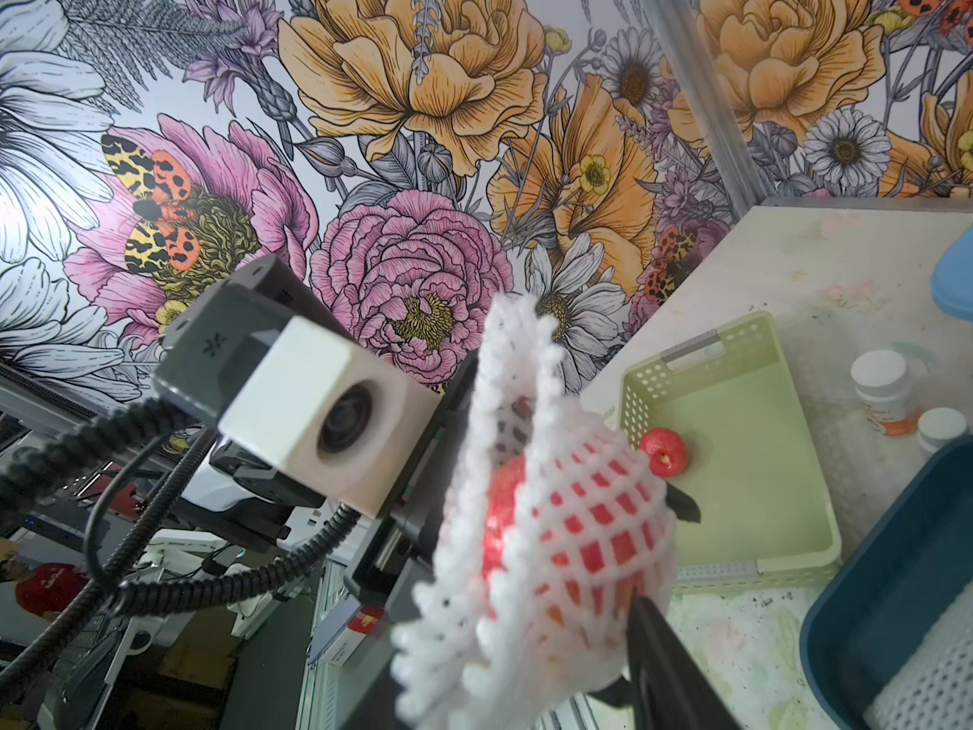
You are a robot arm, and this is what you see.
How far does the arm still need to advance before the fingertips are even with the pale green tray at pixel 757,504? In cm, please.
about 29.0 cm
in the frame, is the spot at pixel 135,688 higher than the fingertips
no
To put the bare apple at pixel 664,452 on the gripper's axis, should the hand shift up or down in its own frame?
down
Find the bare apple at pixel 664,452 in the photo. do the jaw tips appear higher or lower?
lower
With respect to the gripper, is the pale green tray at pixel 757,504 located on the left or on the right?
right
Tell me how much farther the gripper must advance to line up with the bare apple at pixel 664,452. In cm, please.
about 36.2 cm
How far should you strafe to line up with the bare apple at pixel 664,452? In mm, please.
right: 154 mm
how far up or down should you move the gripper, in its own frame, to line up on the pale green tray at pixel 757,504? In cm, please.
down: 23.0 cm
